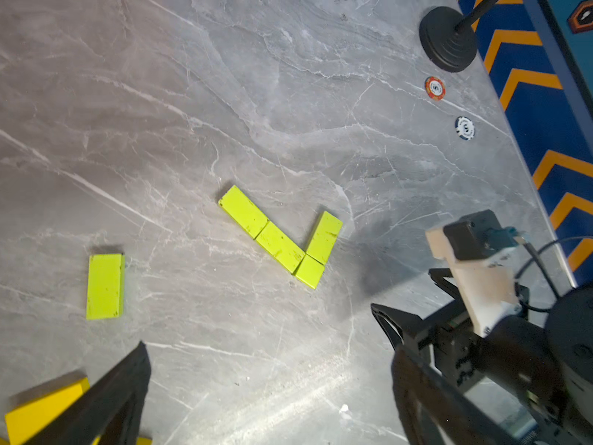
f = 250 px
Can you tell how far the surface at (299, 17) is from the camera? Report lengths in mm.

385mm

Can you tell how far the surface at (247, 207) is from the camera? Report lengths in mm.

297mm

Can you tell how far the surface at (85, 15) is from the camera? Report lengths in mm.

280mm

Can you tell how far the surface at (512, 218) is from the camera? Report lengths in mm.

462mm

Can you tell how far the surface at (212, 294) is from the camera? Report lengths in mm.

283mm

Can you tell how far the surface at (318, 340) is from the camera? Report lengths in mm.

318mm

